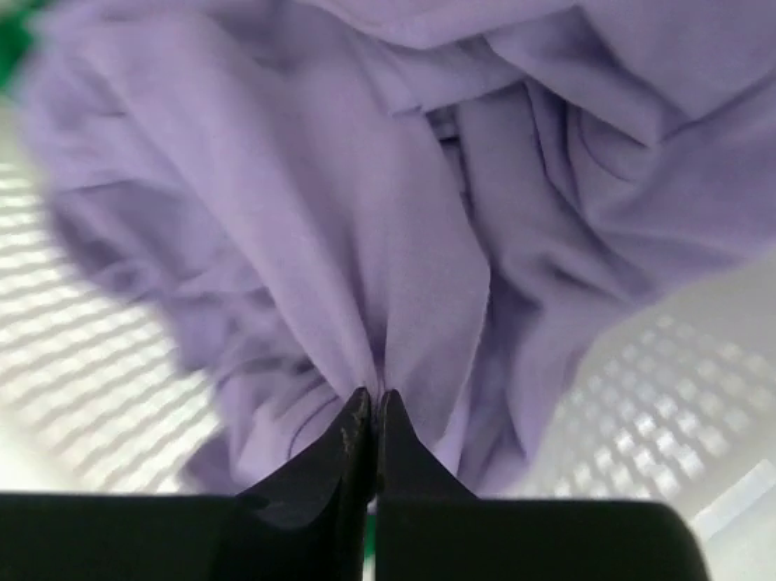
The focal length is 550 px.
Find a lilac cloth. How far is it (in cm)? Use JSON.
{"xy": [254, 178], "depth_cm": 16.3}
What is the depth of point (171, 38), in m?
0.167
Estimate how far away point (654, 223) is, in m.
0.170
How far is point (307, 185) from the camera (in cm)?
16.5
